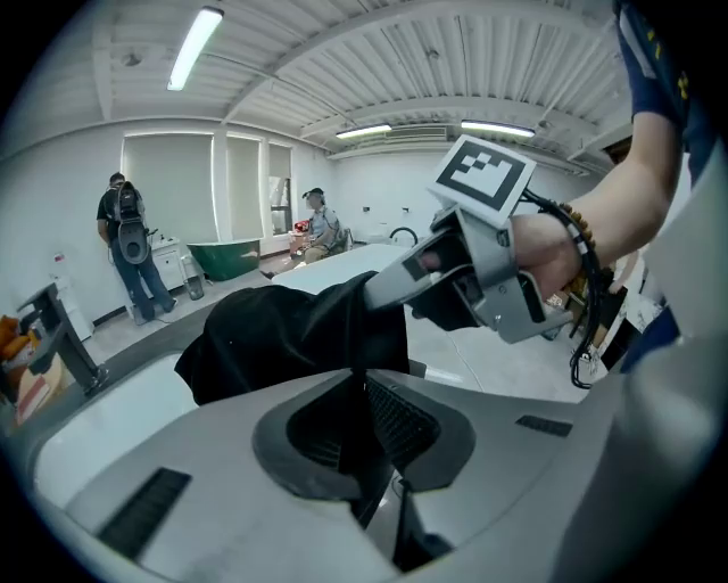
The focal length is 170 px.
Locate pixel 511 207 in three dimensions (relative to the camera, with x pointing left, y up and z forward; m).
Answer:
(-0.095, 0.051, 0.082)

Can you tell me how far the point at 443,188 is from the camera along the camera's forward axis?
107mm

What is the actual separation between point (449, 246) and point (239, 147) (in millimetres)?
4267

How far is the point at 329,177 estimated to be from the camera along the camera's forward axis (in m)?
4.555

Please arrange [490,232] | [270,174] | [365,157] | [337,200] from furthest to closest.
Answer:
[337,200] > [365,157] > [270,174] > [490,232]

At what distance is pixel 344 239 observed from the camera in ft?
8.135

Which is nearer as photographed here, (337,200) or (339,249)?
(339,249)

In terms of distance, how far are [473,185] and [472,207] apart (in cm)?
1.9

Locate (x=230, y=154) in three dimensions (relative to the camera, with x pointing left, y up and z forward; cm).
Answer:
(244.9, 252.5, 225.7)

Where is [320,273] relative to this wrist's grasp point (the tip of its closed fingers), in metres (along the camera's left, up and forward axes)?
(0.271, 0.148, 0.985)

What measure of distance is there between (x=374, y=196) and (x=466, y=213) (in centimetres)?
499.0

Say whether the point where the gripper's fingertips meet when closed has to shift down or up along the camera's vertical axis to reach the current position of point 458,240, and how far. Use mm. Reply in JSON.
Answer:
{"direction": "up", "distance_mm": 90}

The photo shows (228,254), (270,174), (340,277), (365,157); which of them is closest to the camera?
(340,277)

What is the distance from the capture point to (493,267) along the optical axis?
93 millimetres

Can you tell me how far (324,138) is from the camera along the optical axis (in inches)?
138.00

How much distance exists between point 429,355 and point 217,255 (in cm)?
309.5

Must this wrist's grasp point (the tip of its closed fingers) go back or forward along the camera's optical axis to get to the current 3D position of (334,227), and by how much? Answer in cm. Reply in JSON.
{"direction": "forward", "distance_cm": 209.7}

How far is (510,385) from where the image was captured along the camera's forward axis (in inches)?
37.71

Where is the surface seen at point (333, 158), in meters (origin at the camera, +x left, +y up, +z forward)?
(0.763, 3.688, 4.180)

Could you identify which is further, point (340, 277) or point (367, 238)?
point (367, 238)

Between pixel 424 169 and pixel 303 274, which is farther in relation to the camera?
pixel 424 169

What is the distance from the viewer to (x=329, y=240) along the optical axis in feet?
7.295

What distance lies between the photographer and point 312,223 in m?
2.241

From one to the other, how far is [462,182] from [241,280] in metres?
3.055

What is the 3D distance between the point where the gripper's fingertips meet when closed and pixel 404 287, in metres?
0.067

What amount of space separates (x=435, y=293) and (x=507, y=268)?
0.058 m

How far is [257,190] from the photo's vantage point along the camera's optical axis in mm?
3055
